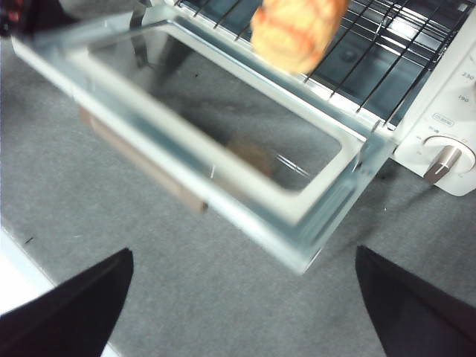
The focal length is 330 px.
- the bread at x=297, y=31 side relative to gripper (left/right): right
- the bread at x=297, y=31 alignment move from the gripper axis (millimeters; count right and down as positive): (38, -83)
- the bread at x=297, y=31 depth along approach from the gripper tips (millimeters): 162
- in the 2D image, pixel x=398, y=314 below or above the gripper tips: below
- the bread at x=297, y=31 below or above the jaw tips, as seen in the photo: above
